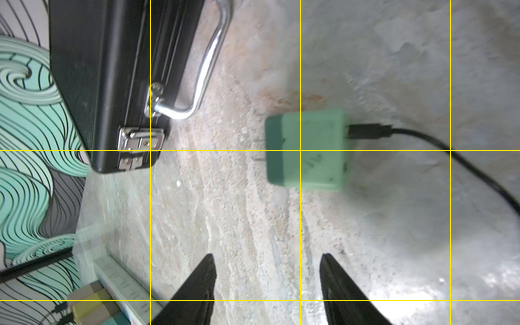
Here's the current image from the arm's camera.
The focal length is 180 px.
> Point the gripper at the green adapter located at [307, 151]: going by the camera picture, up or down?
up
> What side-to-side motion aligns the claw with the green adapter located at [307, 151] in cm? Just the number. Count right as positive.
+2.2
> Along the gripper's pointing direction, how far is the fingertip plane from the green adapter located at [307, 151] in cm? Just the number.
2.8
